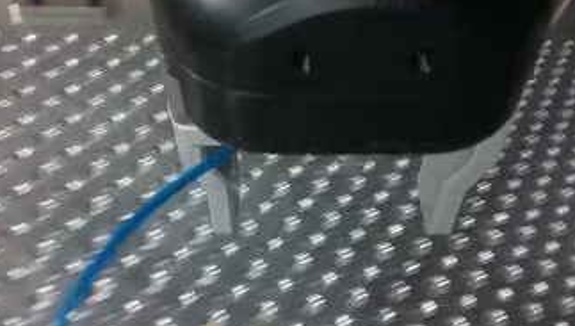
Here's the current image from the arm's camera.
Pixel (561, 22) — depth?
1: 29.8 inches
2: 9.2 inches
3: 5.1 inches
4: 16.6 inches
4
What's the depth of pixel (68, 166) in this frame?
1: 16.6 inches
2: 29.2 inches
3: 9.4 inches
4: 51.6 inches
3
farther from camera: pixel (542, 118) or pixel (145, 89)?
1: pixel (542, 118)
2: pixel (145, 89)
1
What's the depth of pixel (308, 309) in this frame?
1: 8.5 inches
2: 4.2 inches
1
Quick check: how far is pixel (145, 89) from pixel (394, 166)?
1: 5.3 inches
2: 1.7 inches
3: 3.0 inches
4: 1.0 inches
1
Estimate depth: pixel (394, 166).
1: 20.6 inches
2: 11.0 inches
2
Estimate depth: pixel (173, 157).
1: 1.3 inches
2: 2.6 inches
3: 10.0 inches
4: 5.1 inches
3
